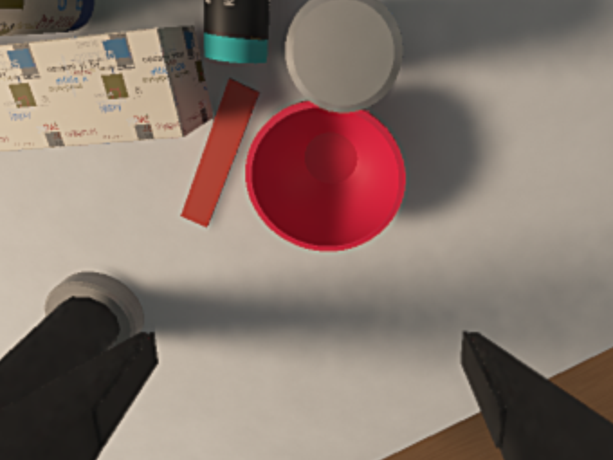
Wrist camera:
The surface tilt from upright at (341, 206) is 42 degrees.
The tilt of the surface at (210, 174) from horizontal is 0 degrees.
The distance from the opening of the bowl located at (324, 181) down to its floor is 52 mm.
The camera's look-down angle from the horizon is 62 degrees.
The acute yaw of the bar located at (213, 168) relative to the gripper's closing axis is 64 degrees.
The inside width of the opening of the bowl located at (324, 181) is 103 mm.
